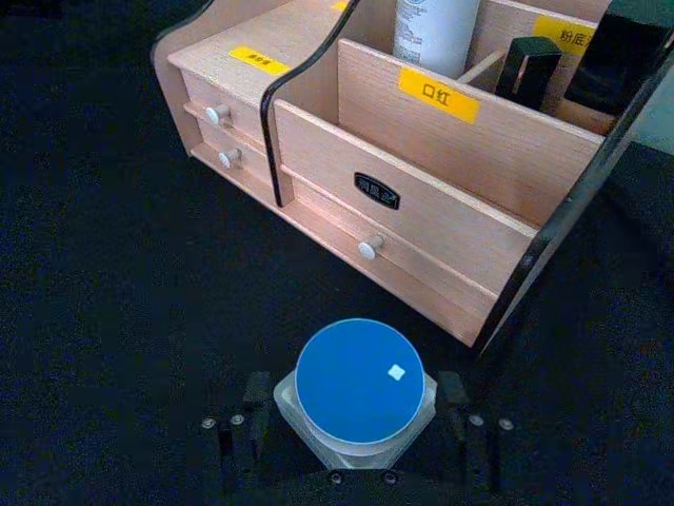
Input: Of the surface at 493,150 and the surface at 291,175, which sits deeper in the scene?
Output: The surface at 291,175.
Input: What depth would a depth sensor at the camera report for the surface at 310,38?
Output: Approximately 300 millimeters.
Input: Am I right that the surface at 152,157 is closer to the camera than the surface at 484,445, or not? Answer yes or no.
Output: No.
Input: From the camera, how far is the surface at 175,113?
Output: Approximately 315 millimeters.
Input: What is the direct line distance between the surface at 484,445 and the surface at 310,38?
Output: Approximately 283 millimeters.
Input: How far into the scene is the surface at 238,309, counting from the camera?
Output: Approximately 257 millimeters.
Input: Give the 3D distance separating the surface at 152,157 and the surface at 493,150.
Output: Approximately 274 millimeters.
